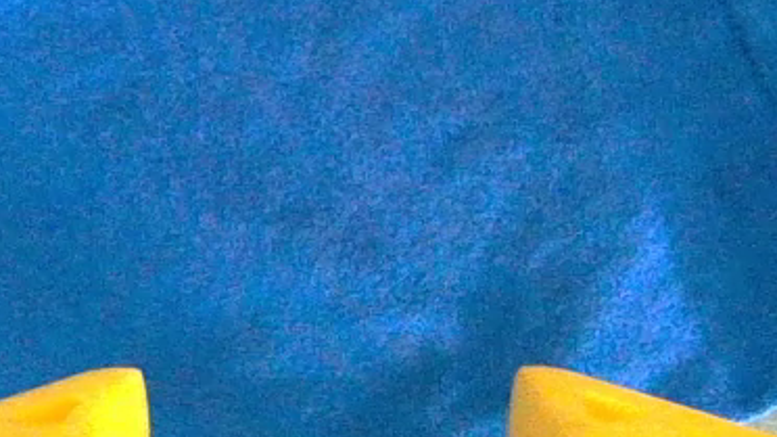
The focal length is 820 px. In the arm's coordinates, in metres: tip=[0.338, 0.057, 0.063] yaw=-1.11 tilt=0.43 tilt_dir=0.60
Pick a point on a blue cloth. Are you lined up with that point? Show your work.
Blue cloth: pixel (324, 15)
Going straight down, the gripper lands at: (345, 295)
Error right in the picture ≈ -0.004 m
Error up in the picture ≈ 0.049 m
Picture right, in the arm's axes = (cos(yaw), sin(yaw)) = (cos(-1.11), sin(-1.11)) = (0.445, -0.896)
Picture up, in the arm's axes = (-sin(yaw), cos(yaw)) = (0.896, 0.445)
Move = error right × picture right + error up × picture up = -0.004 × (0.445, -0.896) + 0.049 × (0.896, 0.445) = (0.042, 0.025) m
Target = tip + move = (0.338, 0.057) + (0.042, 0.025) = (0.380, 0.082) m
Distance to move = √(0.042² + 0.025²) = 0.049 m
Lined up (within 0.02 m)? 0.049 ≥ 0.02, so no
